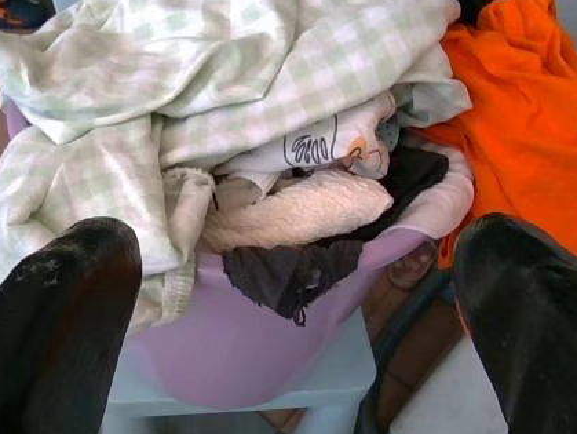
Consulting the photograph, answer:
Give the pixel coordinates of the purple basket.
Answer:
[233, 341]

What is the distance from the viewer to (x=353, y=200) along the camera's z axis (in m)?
0.318

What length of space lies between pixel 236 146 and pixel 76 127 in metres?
0.093

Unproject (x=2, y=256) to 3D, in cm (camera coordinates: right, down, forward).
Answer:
(-14.8, 2.1, 28.4)

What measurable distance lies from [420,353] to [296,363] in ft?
1.593

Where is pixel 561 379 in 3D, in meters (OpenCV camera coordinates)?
(0.034, 0.020, 0.072)

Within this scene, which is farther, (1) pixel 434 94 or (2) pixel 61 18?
(2) pixel 61 18

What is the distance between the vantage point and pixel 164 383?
537mm

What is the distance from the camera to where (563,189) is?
13.27 inches

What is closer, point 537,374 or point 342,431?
point 537,374

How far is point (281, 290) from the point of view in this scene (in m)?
0.294

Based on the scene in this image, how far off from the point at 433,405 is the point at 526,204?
0.426m

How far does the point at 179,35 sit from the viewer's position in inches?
14.52

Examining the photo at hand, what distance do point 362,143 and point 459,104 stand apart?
79mm

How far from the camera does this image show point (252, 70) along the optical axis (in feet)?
1.108

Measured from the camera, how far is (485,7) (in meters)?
0.402

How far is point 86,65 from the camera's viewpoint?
342 mm

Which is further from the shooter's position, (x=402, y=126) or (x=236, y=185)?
(x=402, y=126)
